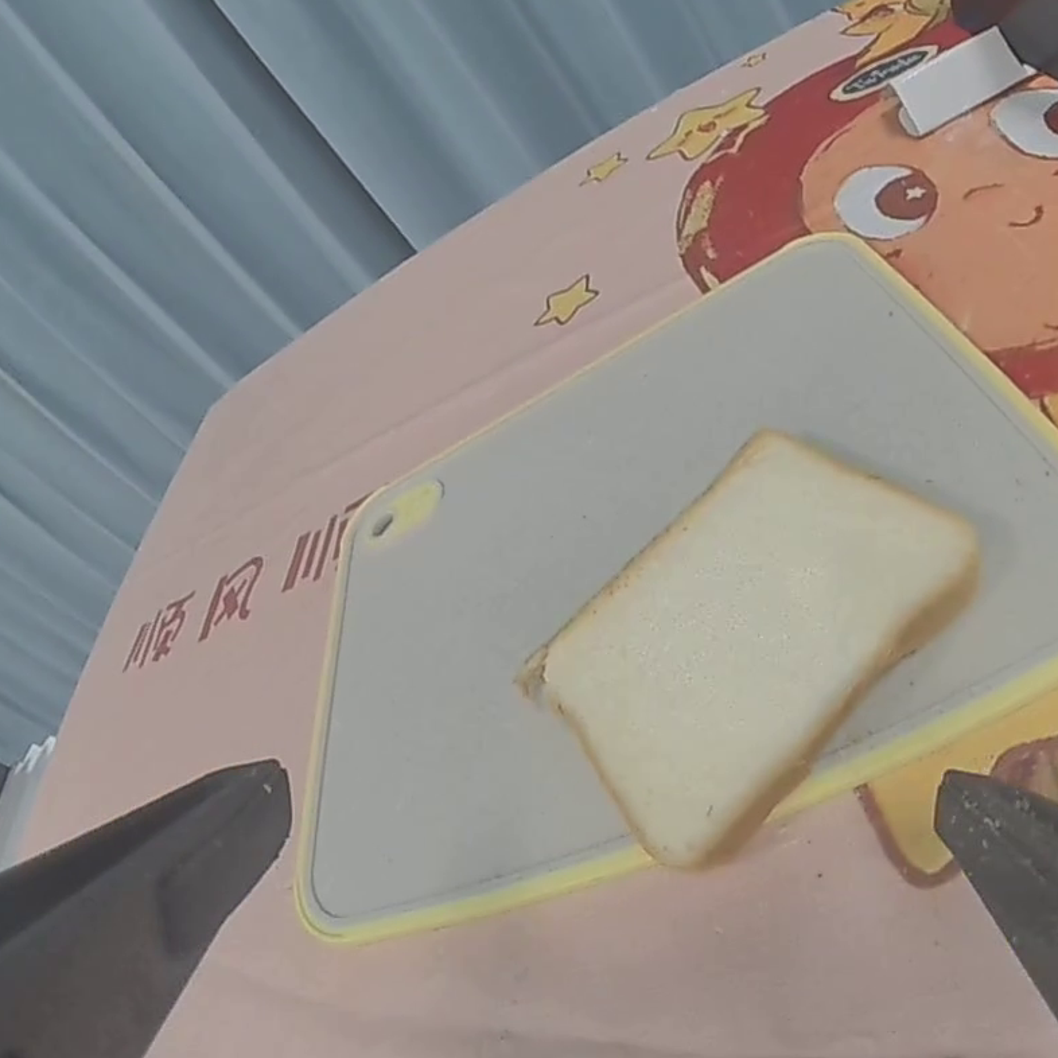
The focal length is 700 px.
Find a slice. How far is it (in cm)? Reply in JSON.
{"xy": [703, 679], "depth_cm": 16.5}
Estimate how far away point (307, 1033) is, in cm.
15.0
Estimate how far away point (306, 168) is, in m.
0.932
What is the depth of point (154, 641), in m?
0.364
